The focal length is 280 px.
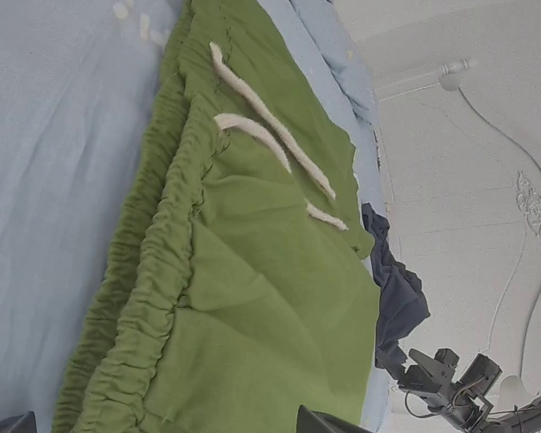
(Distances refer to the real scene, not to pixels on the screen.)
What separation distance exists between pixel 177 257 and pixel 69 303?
0.148 ft

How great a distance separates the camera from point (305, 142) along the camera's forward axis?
252 mm

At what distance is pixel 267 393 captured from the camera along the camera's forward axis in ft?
0.443

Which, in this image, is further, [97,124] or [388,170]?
[388,170]

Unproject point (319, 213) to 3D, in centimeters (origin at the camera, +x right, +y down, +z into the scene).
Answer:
(4.1, -0.3, 25.1)

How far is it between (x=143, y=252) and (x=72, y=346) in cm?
4.5

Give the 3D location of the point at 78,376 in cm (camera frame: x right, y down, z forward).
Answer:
(-6.3, 5.4, 7.1)

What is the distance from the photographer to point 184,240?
0.110 metres

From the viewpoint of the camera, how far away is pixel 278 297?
0.523ft

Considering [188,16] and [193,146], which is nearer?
[193,146]

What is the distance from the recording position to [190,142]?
12.1 cm

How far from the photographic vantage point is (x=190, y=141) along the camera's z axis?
120 millimetres

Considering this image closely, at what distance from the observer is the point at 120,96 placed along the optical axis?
0.409 feet

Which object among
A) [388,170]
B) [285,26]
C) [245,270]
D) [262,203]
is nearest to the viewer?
[245,270]

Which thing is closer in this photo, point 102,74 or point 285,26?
point 102,74

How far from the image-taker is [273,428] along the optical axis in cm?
13.8

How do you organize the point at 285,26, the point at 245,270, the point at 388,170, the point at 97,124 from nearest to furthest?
the point at 97,124
the point at 245,270
the point at 285,26
the point at 388,170

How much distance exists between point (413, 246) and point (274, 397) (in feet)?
3.437

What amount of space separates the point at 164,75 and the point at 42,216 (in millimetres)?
98

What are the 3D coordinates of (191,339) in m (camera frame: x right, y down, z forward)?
(-0.030, 0.049, 0.105)

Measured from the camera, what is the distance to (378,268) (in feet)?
2.011

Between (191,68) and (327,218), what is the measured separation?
0.173 m

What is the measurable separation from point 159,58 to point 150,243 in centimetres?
12.4
